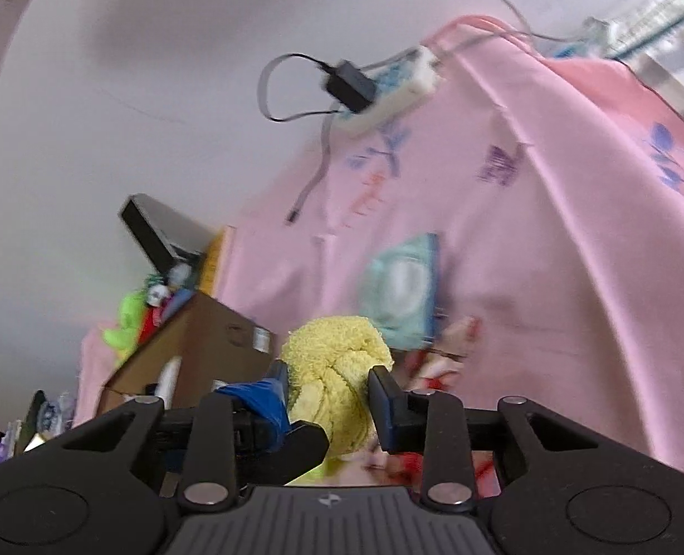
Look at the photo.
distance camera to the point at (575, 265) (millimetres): 236
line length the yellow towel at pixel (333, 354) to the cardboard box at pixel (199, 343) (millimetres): 276
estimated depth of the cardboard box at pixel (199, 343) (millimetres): 389
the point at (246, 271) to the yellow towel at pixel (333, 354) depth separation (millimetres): 484
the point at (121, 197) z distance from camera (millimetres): 739
